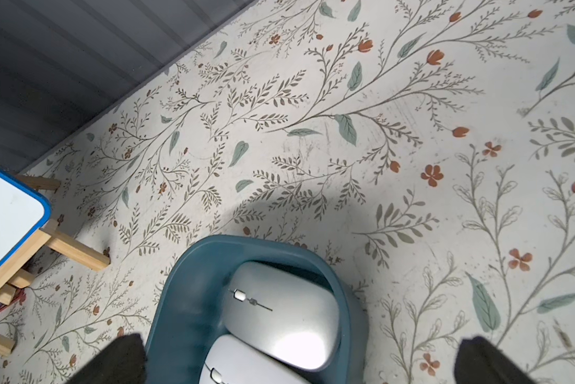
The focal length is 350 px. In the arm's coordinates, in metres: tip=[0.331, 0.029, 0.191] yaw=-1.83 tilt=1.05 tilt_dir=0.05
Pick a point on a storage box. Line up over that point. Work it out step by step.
Storage box: at (175, 297)
Where the gripper would land: (434, 362)
Error right in the picture: about -0.190 m
Error up in the picture: about 0.043 m
Picture right, in the arm's axes = (cos(yaw), sin(yaw)) = (cos(-1.83), sin(-1.83)) = (-0.256, -0.967)
Picture up, in the arm's axes = (-sin(yaw), cos(yaw)) = (0.967, -0.256)
Move = error right * picture right + error up * picture up = -0.190 * (-0.256, -0.967) + 0.043 * (0.967, -0.256) = (0.090, 0.173) m
Goal = tip + move = (0.331, 0.029) + (0.090, 0.173) = (0.421, 0.202) m
Length of the move = sqrt(0.090^2 + 0.173^2) = 0.195 m
Lined up before the move (within 0.02 m)? 0.195 >= 0.02, so no
